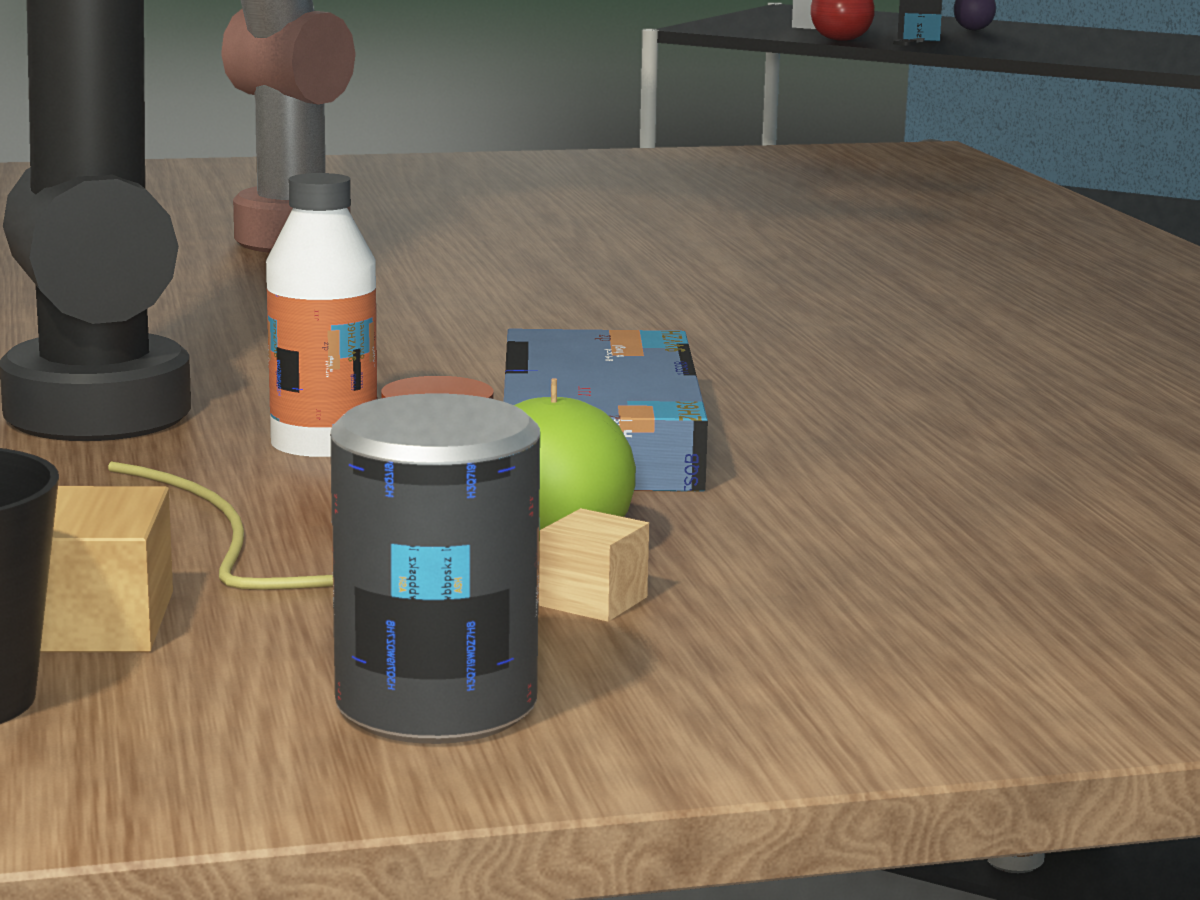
- estimated depth of the spot at pixel (315, 134): 1544 mm
- d(the box at (624, 388), the block at (593, 564)): 215 mm
- which farther the block at (593, 564) or the box at (624, 388): the box
- nearer of the bottle at (319, 316) and the spot at pixel (420, 489): the spot at pixel (420, 489)
- measured depth of the spot at pixel (228, 221): 1645 mm
- closest between the spot at pixel (379, 707) and the spot at pixel (355, 332): the spot at pixel (379, 707)
